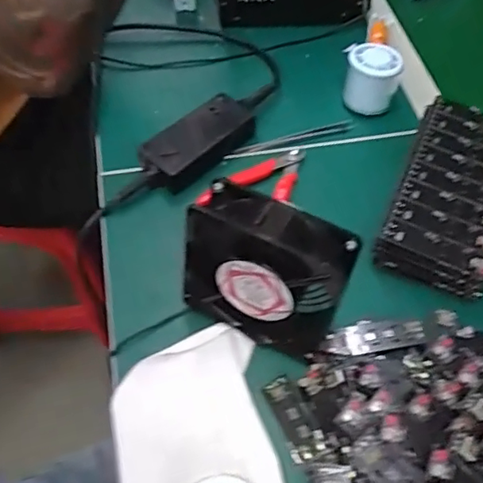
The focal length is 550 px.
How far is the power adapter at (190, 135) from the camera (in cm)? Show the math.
Edges: (145, 169), (244, 105)
True size ≈ 11.7 cm
Size in pixels = sqrt((244 - 145)^2 + (169 - 105)^2) = 118 px
Depth = focal length * true size / size in pixels = 550 * 11.7 / 118 = 54.5 cm
